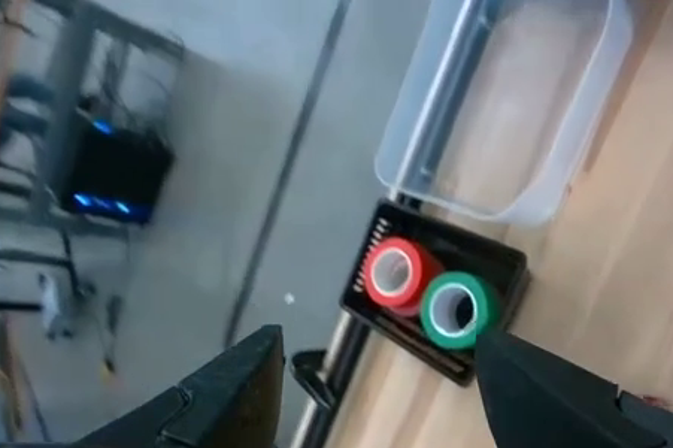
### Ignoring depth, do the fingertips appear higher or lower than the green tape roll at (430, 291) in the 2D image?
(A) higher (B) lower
B

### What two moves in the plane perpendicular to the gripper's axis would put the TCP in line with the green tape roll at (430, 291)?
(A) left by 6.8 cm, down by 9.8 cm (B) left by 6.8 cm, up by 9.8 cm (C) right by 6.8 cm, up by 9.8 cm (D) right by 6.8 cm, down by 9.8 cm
D

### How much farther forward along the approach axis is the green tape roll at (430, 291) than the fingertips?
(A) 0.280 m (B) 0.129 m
A

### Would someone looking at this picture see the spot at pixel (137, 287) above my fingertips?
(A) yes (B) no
A

